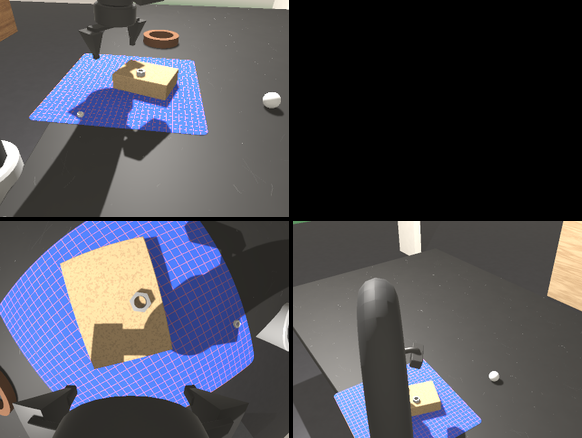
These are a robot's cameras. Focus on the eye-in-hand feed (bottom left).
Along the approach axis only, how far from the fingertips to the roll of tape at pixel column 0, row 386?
Around 4.0 centimetres.
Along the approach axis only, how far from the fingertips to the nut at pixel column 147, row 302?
Around 1.5 centimetres.
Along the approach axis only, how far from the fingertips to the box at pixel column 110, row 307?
Around 2.4 centimetres.
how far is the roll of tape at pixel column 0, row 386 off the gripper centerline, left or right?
22.1 centimetres to the left.
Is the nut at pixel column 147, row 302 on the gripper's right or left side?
Right.
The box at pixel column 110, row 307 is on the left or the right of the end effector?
Left.
